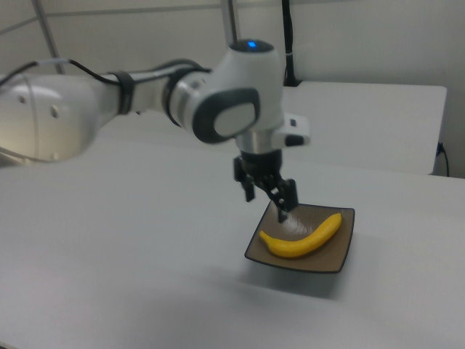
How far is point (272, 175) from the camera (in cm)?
78.0
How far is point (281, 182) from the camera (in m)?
0.781
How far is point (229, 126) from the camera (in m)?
0.647
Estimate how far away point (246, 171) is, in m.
0.785
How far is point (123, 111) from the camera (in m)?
0.677
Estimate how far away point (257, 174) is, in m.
0.775
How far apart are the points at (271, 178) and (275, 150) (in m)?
0.056
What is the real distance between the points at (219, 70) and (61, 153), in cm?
25.3
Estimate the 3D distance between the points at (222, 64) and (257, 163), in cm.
19.2
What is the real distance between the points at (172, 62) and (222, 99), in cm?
13.8
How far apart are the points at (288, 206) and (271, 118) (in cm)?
17.0
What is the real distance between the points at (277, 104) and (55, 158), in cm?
35.0
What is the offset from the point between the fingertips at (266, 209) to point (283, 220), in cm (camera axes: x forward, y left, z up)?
-4.3, -3.0, -1.7
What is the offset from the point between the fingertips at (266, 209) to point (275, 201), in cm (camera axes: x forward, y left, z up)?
-6.5, -1.1, 2.1
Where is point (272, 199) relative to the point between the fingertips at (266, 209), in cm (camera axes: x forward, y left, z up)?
-7.1, -0.7, 2.4
